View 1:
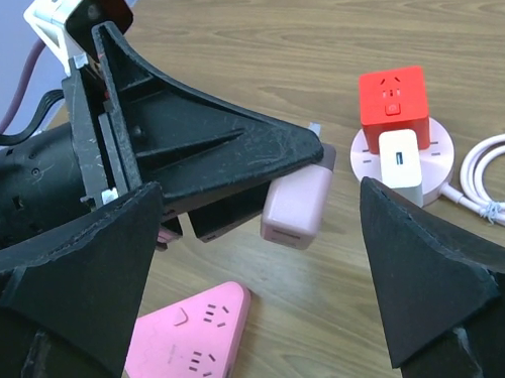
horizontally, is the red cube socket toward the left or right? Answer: right
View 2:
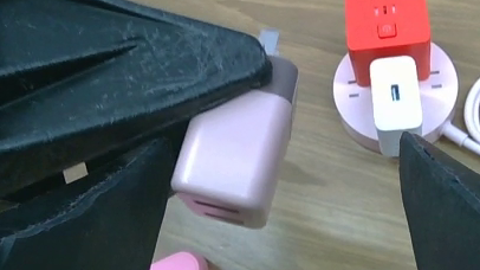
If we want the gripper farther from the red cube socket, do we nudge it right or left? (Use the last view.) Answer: left
